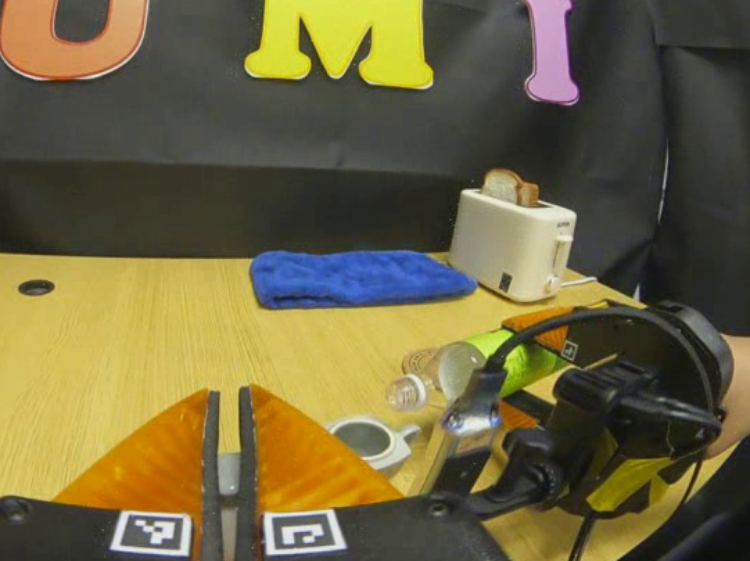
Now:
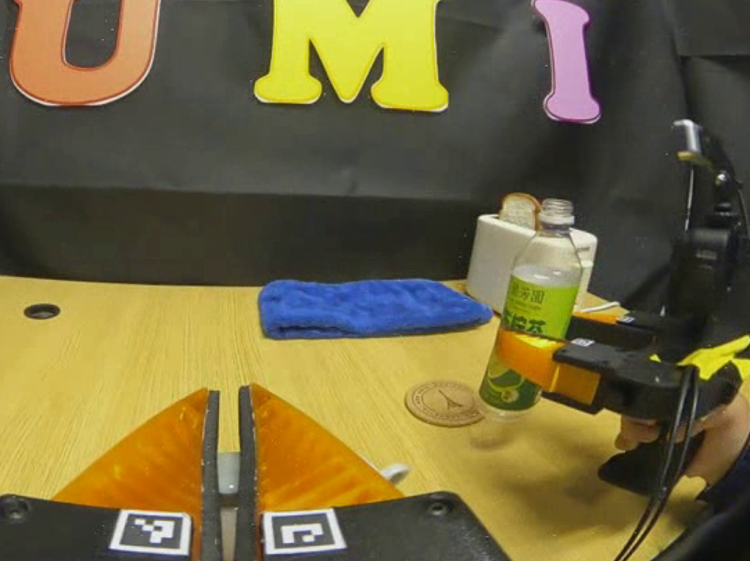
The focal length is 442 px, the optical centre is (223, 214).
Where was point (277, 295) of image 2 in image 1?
[270, 266]
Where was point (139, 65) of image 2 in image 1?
[130, 40]
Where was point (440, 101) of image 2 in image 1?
[425, 79]
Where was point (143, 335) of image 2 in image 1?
[141, 308]
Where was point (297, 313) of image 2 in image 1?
[291, 283]
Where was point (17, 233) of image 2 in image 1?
[5, 208]
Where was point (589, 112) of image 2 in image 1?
[569, 95]
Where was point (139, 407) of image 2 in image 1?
[147, 379]
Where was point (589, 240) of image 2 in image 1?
[569, 216]
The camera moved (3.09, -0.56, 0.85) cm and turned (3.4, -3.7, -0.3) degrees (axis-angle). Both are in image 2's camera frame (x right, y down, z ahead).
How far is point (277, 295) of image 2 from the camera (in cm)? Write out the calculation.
Match in image 1: (270, 266)
Lens distortion: too large to triangulate
Estimated depth ≈ 61.3 cm
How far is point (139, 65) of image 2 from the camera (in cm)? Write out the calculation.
Match in image 1: (130, 40)
Lens distortion: too large to triangulate
Estimated depth ≈ 69.2 cm
